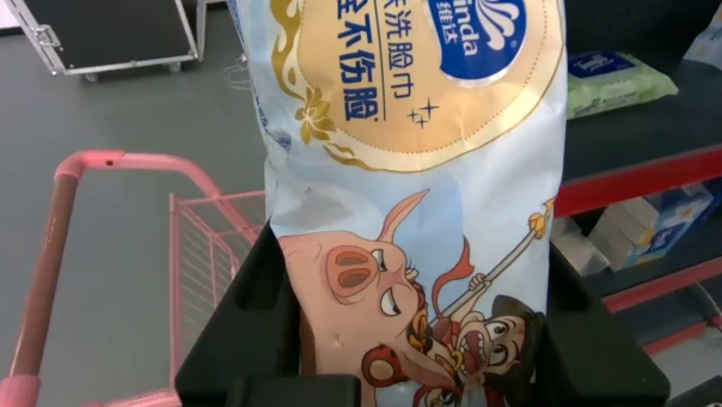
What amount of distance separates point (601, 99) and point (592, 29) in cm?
25.7

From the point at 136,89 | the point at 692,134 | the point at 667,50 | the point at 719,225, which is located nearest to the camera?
the point at 692,134

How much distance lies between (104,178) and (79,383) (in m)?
0.878

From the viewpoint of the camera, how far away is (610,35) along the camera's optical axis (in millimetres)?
727

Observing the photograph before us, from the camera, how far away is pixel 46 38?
2.022 metres

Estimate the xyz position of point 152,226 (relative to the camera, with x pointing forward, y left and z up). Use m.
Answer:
(1.614, 0.851, -0.095)

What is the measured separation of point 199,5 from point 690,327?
10.243ft

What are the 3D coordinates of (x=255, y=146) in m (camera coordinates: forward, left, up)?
(1.969, 0.527, 0.281)

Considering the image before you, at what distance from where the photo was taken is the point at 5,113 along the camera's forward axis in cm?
210.1

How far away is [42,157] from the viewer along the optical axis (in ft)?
6.213

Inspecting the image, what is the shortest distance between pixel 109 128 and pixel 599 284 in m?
2.238

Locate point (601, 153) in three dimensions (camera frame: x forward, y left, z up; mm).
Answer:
(506, -312, 64)

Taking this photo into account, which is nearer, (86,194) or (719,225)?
(719,225)

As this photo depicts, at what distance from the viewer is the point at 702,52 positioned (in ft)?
2.205

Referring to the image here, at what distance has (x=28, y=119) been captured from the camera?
2.076m

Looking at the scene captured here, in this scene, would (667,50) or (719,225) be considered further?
(719,225)

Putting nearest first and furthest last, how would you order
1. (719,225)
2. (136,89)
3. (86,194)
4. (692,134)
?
(692,134) → (719,225) → (86,194) → (136,89)

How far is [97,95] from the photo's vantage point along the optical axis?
221.5 cm

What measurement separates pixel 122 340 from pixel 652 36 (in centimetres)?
168.1

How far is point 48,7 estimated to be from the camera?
193.3cm

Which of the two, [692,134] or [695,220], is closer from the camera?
[692,134]

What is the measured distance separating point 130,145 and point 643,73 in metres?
2.075

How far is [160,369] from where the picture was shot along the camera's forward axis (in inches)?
49.92
